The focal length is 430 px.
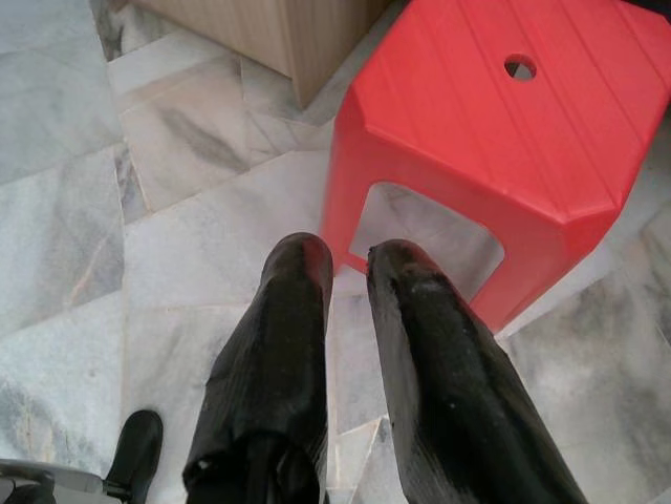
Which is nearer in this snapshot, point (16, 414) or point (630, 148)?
point (630, 148)

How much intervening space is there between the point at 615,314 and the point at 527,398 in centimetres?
84.2

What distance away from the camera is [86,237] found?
2.747 ft

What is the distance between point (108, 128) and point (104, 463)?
66.2 centimetres

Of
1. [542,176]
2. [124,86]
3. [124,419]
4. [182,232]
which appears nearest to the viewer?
[542,176]

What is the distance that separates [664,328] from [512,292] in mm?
478

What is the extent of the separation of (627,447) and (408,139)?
660 mm

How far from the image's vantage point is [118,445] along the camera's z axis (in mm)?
671

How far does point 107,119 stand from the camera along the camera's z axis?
0.929 meters

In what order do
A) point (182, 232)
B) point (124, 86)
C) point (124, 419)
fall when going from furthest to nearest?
point (124, 86) > point (182, 232) > point (124, 419)

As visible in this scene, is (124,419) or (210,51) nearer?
(124,419)

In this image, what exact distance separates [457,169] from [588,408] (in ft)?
1.882

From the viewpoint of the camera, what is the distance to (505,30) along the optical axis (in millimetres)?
418

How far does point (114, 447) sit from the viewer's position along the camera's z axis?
0.697 metres

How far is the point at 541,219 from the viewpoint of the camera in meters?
0.352

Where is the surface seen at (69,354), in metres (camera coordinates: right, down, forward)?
(-0.473, 0.192, 0.756)

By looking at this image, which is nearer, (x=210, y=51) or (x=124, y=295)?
(x=124, y=295)

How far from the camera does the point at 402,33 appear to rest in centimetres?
42.1

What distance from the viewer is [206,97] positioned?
0.937 m

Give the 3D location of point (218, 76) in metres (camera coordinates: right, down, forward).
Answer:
(-0.261, -0.382, 0.954)

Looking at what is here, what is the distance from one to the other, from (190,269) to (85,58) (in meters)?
0.600

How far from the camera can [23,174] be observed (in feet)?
2.938

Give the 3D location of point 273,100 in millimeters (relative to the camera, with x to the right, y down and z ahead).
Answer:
(-134, -318, 927)
